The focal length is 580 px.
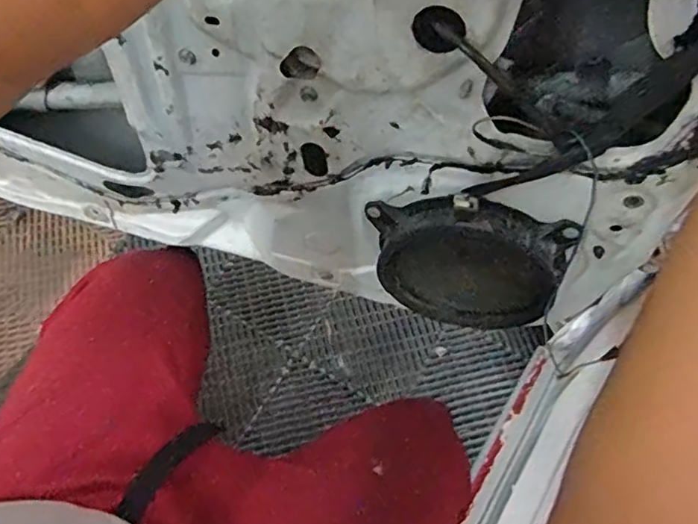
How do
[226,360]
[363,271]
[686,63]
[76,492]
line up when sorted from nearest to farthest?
[686,63]
[76,492]
[363,271]
[226,360]

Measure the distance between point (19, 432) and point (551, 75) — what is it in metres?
0.591

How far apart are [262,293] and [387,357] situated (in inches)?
9.93

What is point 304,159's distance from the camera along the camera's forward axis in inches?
20.59

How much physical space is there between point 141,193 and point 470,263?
380 millimetres

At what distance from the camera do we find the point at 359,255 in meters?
0.631

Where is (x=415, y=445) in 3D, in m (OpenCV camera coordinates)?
(0.069, 0.191, 0.615)

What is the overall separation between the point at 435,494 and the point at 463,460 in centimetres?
5.1

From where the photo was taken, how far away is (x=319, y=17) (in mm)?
392

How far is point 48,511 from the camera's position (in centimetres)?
42.2

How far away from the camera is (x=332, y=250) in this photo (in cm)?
63.9

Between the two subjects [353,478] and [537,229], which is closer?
[537,229]

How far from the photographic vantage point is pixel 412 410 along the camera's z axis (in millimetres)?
644

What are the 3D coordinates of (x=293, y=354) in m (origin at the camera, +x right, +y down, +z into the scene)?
(-0.097, 0.159, 1.008)

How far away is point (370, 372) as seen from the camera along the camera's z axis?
0.994m

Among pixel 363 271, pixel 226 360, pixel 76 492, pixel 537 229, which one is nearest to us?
pixel 537 229

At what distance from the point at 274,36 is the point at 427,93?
0.119 metres

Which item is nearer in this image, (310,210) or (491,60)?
(491,60)

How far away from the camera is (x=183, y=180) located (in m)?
0.619

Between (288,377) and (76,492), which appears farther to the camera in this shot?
(288,377)

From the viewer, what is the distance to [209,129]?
530mm

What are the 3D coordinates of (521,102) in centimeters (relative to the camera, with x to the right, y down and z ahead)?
(11.8, -10.9, 40.0)
